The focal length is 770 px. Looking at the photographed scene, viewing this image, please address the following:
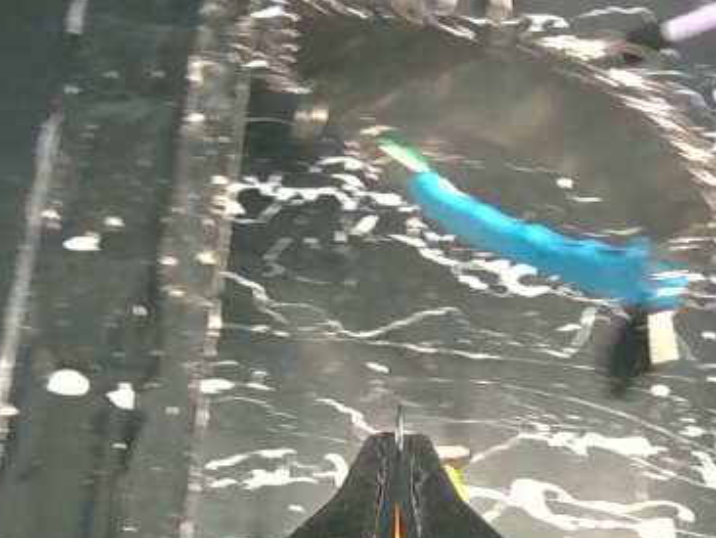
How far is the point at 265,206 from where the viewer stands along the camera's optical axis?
0.44 meters

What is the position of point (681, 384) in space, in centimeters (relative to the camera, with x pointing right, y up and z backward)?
(19.0, -6.7, -43.4)

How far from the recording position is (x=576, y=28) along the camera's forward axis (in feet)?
1.66

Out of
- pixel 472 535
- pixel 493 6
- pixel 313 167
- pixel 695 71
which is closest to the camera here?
pixel 472 535

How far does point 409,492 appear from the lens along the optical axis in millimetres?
108

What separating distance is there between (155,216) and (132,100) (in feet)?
0.23

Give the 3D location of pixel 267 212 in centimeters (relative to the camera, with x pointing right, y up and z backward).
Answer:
(-5.0, 3.1, -44.2)

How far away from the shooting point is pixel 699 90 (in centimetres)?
50.0

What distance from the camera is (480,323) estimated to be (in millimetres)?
434

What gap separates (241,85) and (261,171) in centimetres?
5.6

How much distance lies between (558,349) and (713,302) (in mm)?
106

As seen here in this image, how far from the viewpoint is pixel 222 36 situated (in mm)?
479

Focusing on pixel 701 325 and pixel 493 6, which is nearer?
pixel 493 6

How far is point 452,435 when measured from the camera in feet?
1.35

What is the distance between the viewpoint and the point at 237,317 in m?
0.42

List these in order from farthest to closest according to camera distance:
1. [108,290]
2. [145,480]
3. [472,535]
[108,290], [145,480], [472,535]

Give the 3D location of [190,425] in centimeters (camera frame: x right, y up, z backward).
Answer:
(-8.7, -8.2, -40.1)

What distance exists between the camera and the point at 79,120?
17.72 inches

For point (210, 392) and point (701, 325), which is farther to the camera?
point (701, 325)

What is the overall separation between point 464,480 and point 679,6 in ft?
1.15

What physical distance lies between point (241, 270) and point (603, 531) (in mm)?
246

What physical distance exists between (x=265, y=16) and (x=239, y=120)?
70 millimetres

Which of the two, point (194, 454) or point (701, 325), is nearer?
point (194, 454)
